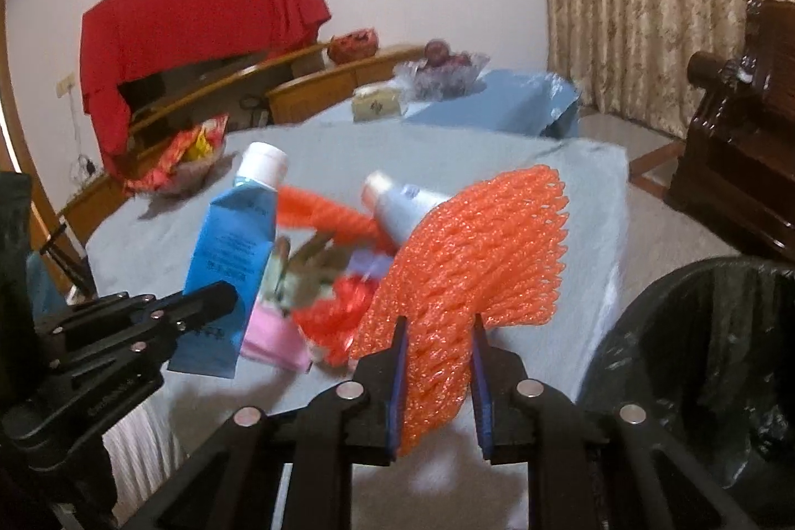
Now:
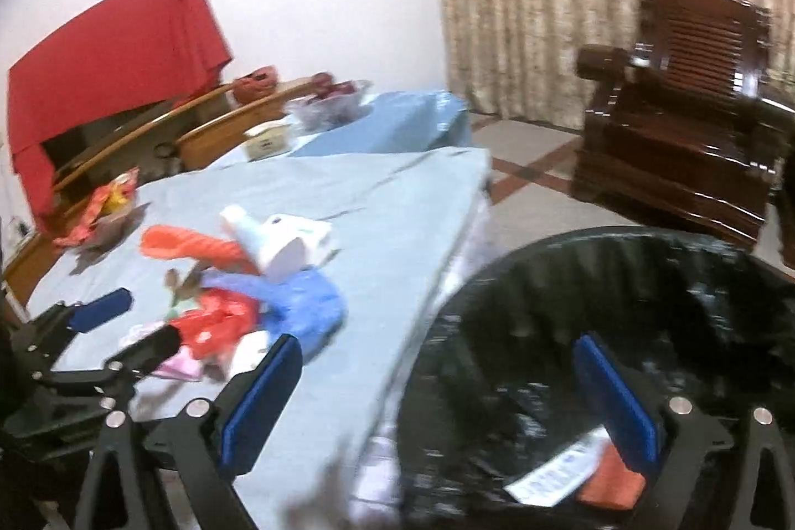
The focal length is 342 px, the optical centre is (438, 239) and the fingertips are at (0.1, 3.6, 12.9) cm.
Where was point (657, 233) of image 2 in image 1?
[788, 272]
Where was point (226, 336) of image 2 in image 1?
[357, 325]
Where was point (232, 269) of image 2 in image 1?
[362, 245]
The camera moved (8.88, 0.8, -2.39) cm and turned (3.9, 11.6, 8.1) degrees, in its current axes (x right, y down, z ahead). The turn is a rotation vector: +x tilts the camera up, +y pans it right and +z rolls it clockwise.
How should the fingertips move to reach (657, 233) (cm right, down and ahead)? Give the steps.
Same point in image 1: (788, 272)
Lens distortion: too large to triangulate
Estimated depth ≈ 28.0 cm
Right of the camera ≈ 21.1 cm
Down from the camera ≈ -0.5 cm
Offset = (right, down, depth) − fingertips = (21.1, -0.5, 28.0) − (0.1, 3.6, 12.9) = (21.0, -4.1, 15.1) cm
Would the fingertips close on that exact spot? no
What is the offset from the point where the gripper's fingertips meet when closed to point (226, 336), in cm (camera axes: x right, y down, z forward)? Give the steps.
Same point in image 1: (357, 325)
Lens distortion: too large to triangulate
Estimated depth ≈ 21.3 cm
Right of the camera ≈ -15.9 cm
Down from the camera ≈ 7.3 cm
Offset = (right, down, depth) − fingertips = (-15.9, 7.3, 21.3) − (0.1, 3.6, 12.9) = (-16.0, 3.7, 8.4) cm
Would the fingertips close on that exact spot? no
